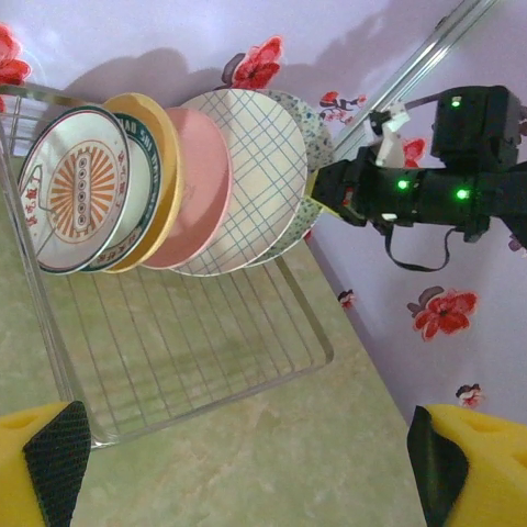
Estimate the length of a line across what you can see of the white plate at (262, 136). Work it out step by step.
True size ≈ 23.5 cm
Edges: (237, 268), (248, 90)
Size in the image = √((248 − 237)² + (268 − 90)²) = 178 px
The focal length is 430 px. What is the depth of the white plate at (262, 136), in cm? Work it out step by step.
Distance from the camera = focal length × true size / size in the image = 430 × 23.5 / 178 = 56.8 cm
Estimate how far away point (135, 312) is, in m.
0.533
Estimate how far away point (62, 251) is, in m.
0.453
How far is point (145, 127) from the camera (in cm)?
45.3
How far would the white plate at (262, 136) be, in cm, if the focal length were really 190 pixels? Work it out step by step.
Distance from the camera = focal length × true size / size in the image = 190 × 23.5 / 178 = 25.1 cm
